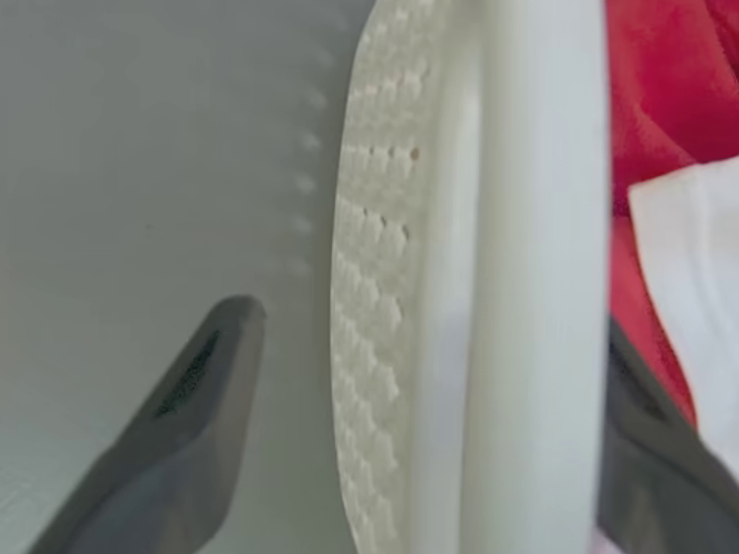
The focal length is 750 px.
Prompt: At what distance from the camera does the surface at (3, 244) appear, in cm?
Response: 20.3 centimetres.

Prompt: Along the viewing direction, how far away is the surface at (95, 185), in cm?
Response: 20.7 centimetres.

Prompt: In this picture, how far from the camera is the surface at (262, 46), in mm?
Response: Depth: 210 millimetres.

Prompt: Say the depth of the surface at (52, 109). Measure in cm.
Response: 20.2 centimetres from the camera.

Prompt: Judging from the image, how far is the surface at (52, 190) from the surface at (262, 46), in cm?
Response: About 6.9 centimetres apart.

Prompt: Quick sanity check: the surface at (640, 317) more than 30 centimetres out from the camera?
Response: nope

